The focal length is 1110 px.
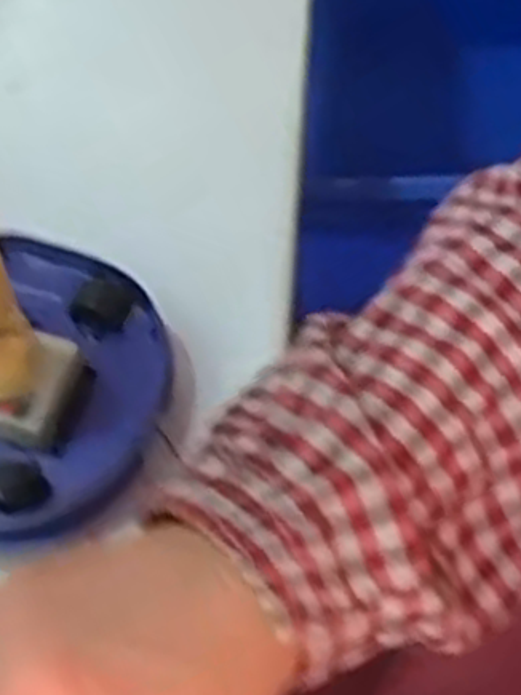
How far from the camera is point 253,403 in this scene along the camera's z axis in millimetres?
344

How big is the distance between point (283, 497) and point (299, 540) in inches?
0.47

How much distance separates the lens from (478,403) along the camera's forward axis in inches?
12.57

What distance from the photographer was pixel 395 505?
290mm

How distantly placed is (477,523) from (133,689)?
0.381 feet

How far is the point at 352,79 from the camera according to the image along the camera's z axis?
34.95 inches

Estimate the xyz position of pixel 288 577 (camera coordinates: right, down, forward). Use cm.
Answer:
(0.7, 5.6, 28.1)

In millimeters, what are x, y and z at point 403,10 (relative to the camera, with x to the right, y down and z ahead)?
(116, -273, 876)

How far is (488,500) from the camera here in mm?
330

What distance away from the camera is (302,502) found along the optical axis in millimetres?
294

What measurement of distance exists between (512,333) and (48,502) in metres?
0.147

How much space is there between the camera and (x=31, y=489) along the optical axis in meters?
0.341

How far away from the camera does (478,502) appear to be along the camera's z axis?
0.329 metres

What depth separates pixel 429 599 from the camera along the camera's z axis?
0.296 metres

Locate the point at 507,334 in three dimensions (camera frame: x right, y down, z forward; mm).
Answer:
(71, -4, 321)
